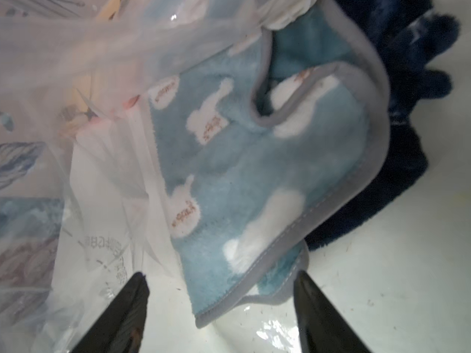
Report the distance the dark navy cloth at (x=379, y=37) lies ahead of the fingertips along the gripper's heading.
About 10.8 centimeters.
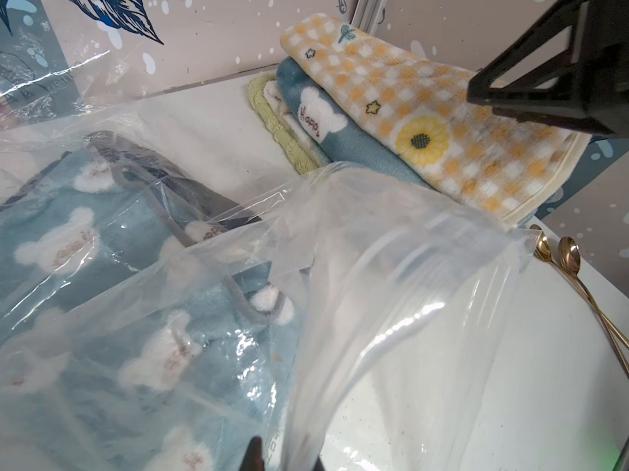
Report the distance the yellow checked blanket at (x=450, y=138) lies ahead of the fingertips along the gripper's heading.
About 27.6 centimeters.
